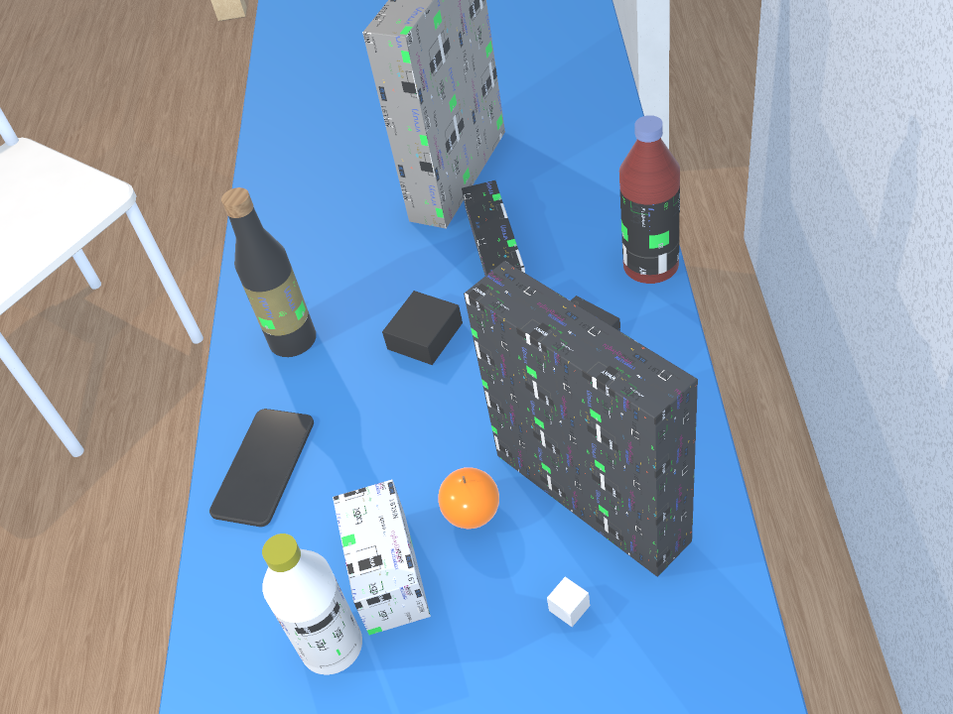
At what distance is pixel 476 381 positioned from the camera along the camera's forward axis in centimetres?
122.2

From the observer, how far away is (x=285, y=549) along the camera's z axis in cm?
89.2

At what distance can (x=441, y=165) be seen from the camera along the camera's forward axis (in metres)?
1.340

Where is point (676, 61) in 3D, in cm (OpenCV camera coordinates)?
(56.5, -83.4, 298.8)

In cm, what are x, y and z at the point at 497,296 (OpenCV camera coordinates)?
(1.9, -5.5, 94.7)

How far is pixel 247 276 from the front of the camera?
3.886ft

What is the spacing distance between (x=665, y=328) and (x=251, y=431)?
49.2 centimetres

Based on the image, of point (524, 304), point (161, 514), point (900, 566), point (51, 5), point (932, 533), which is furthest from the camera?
point (51, 5)

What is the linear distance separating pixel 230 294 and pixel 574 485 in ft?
1.872

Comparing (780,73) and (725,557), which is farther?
(780,73)

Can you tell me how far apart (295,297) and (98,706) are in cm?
112.0

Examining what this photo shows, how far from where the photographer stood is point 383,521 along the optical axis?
103.3 cm

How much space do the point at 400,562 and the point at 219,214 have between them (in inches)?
79.05

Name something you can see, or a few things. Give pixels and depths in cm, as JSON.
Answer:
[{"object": "cube", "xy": [568, 601], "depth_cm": 99.6}, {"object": "bottle", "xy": [310, 606], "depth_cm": 91.6}]

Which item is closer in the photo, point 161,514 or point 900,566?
point 900,566

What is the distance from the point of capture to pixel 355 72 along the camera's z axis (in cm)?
166.3

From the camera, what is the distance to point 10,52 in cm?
352.4

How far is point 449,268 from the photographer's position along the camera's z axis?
1.350m
